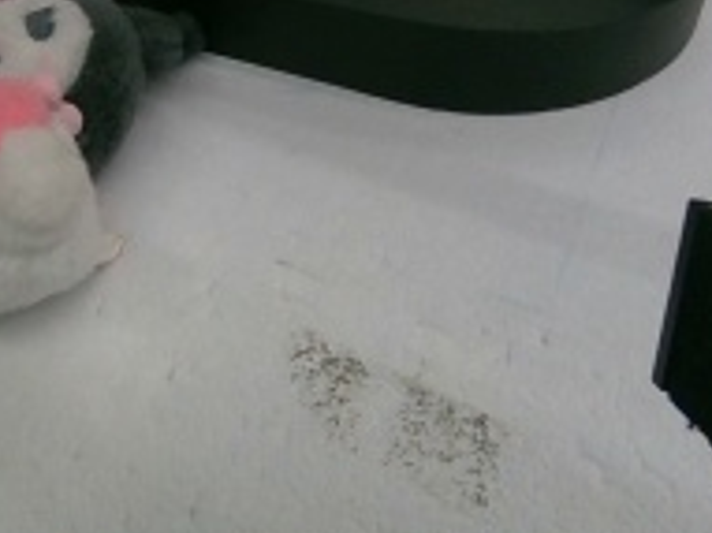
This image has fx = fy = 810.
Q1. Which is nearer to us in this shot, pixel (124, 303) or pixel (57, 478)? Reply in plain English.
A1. Pixel (57, 478) is closest.

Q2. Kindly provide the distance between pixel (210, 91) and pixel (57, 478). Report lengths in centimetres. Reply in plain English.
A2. I get 13.6 cm.

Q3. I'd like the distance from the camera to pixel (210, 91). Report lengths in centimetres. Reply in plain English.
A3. Looks like 25.7 cm.

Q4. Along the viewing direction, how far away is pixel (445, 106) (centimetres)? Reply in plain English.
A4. The depth is 25.3 cm.

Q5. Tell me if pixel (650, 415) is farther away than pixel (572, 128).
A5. no

